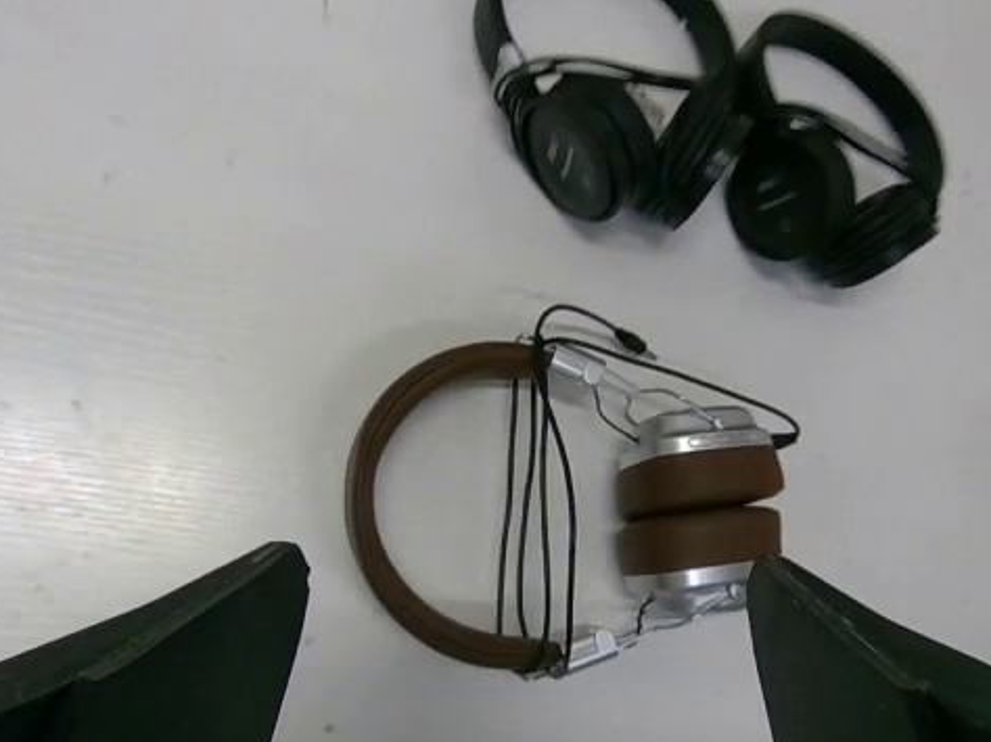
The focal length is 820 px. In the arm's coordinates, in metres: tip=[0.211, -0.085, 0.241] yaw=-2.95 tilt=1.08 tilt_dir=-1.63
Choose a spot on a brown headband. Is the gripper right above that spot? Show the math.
Brown headband: pixel (494, 360)
Going straight down, the gripper lands at: (318, 578)
Offset right in the picture ≈ 0.067 m
Offset up in the picture ≈ 0.099 m
Picture right, in the arm's axes = (cos(yaw), sin(yaw)) = (cos(-2.95), sin(-2.95)) = (-0.982, -0.190)
Picture up, in the arm's axes = (-sin(yaw), cos(yaw)) = (0.190, -0.982)
Move = offset right * picture right + offset up * picture up = 0.067 * (-0.982, -0.190) + 0.099 * (0.190, -0.982) = (-0.047, -0.110) m
Target = tip + move = (0.211, -0.085) + (-0.047, -0.110) = (0.164, -0.195) m
Length of the move = sqrt((-0.047)^2 + (-0.110)^2) = 0.120 m
Lined up (within 0.02 m)? 0.120 >= 0.02, so no
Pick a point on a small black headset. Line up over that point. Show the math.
Small black headset: pixel (586, 143)
Going straight down, the gripper lands at: (318, 578)
Offset right in the picture ≈ 0.100 m
Offset up in the picture ≈ 0.199 m
Picture right, in the arm's axes = (cos(yaw), sin(yaw)) = (cos(-2.95), sin(-2.95)) = (-0.982, -0.190)
Picture up, in the arm's axes = (-sin(yaw), cos(yaw)) = (0.190, -0.982)
Move = offset right * picture right + offset up * picture up = 0.100 * (-0.982, -0.190) + 0.199 * (0.190, -0.982) = (-0.060, -0.214) m
Target = tip + move = (0.211, -0.085) + (-0.060, -0.214) = (0.151, -0.299) m
Length of the move = sqrt((-0.060)^2 + (-0.214)^2) = 0.222 m
Lined up before the move (within 0.02 m)? 0.222 >= 0.02, so no
